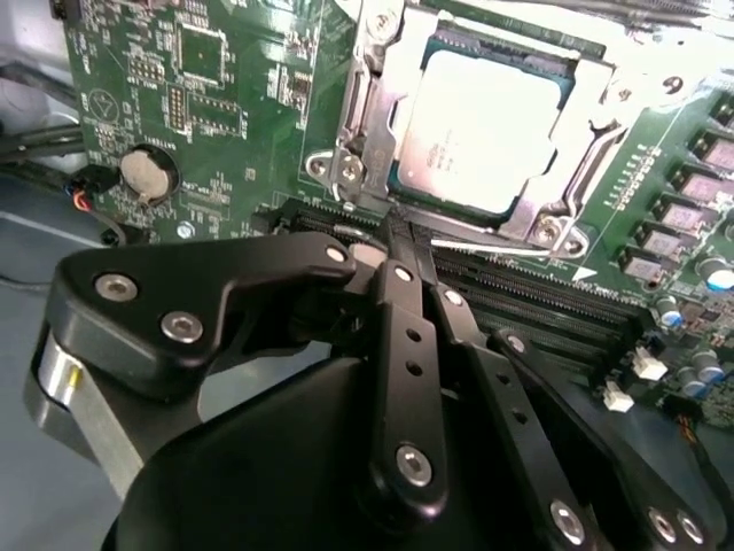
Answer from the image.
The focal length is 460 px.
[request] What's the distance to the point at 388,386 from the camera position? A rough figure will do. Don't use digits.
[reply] Three inches
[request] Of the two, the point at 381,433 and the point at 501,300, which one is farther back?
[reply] The point at 501,300
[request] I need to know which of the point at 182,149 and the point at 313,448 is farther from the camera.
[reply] The point at 182,149
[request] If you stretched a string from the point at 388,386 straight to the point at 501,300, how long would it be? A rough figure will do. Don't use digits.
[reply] Four inches
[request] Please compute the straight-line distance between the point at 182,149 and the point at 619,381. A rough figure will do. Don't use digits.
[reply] Seven inches
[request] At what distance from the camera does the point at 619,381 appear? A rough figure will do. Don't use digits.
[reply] Seven inches
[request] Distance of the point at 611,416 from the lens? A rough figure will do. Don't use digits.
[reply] Seven inches
